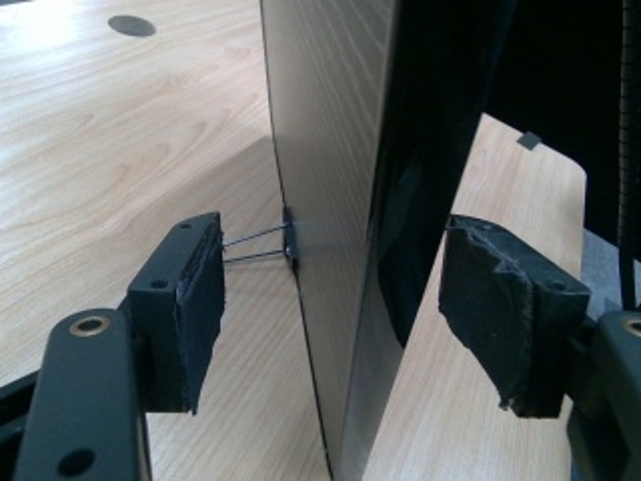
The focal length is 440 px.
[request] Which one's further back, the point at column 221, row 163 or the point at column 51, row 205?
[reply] The point at column 221, row 163 is the more distant one.
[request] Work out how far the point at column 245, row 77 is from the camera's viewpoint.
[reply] It's roughly 0.455 metres from the lens.
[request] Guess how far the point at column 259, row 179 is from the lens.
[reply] About 0.351 metres from the camera.
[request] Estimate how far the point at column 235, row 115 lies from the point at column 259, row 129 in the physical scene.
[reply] About 0.027 metres, straight-line.
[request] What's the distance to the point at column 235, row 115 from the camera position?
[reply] 0.401 metres from the camera.
